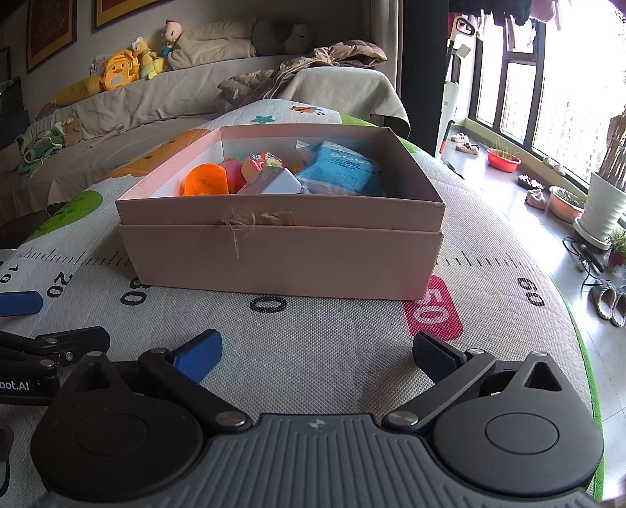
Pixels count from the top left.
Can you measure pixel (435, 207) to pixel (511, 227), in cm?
19.9 centimeters.
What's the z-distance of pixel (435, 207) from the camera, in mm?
140 millimeters.
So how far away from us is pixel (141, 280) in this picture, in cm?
18.8 centimeters.
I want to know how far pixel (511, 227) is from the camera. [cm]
26.7 centimeters.
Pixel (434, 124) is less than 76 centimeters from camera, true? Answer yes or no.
No.
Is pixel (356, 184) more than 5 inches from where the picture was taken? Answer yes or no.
Yes.
